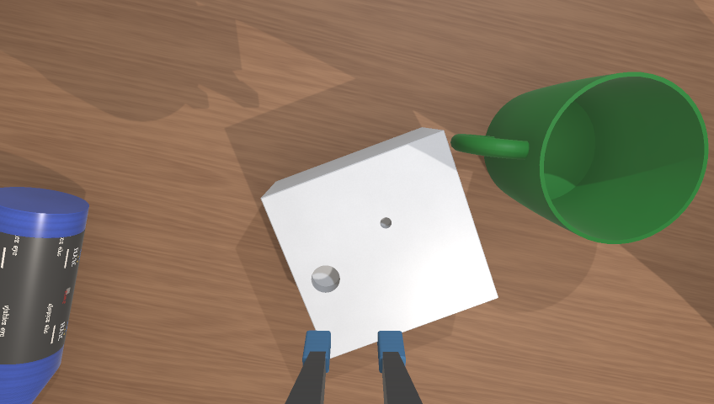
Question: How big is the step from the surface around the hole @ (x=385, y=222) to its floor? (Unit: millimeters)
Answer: About 7 mm

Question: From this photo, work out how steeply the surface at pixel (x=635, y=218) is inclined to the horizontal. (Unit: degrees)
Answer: About 89 degrees

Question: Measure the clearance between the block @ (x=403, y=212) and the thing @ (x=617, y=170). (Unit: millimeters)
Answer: About 5 mm

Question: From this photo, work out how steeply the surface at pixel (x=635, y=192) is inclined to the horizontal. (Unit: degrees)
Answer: About 89 degrees

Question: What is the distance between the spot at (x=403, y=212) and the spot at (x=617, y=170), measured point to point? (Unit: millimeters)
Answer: About 145 mm

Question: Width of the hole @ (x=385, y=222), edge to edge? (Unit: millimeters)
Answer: About 6 mm

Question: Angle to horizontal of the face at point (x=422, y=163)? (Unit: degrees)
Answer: About 0 degrees

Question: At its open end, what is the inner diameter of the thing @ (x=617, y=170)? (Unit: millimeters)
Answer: About 80 mm

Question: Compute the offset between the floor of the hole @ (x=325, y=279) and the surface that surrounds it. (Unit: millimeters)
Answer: About 10 mm

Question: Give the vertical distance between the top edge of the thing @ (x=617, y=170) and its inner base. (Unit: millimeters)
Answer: About 92 mm

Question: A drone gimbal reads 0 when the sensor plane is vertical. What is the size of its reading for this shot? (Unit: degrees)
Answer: About 79 degrees

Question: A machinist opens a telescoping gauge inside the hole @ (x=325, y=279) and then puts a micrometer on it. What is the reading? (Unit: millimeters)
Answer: About 16 mm

